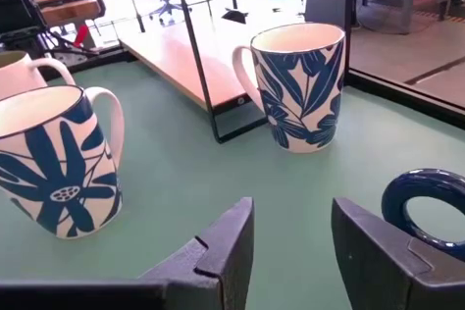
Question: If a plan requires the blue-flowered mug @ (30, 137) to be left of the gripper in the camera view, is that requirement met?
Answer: yes

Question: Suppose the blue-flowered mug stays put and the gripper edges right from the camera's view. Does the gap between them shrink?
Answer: no

